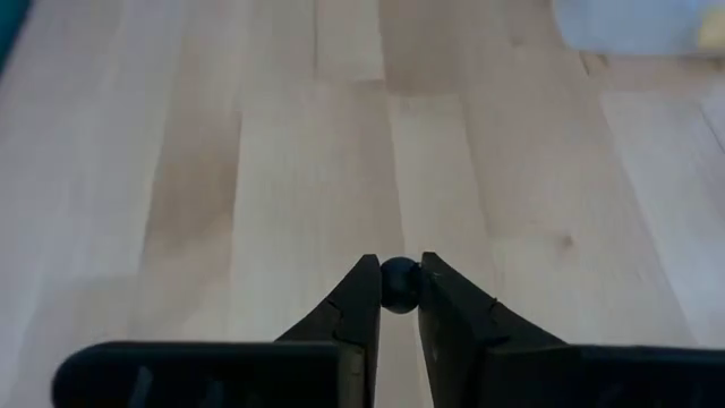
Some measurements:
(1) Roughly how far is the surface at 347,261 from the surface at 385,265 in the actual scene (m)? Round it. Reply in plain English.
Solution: The 3D distance between the surface at 347,261 and the surface at 385,265 comes to 0.09 m.
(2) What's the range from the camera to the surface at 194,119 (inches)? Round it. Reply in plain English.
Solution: Seen from the camera, the surface at 194,119 lies at a depth of 9 in.
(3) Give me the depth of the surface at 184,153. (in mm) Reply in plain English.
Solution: Relative to the camera, the surface at 184,153 sits at a depth of 220 mm.
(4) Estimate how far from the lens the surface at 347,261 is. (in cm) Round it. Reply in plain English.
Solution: In this image, the depth of the surface at 347,261 is roughly 20 cm.
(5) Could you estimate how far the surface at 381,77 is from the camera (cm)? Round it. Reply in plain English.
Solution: The range from the camera to the surface at 381,77 is 25 cm.
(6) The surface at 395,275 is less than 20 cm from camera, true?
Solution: yes
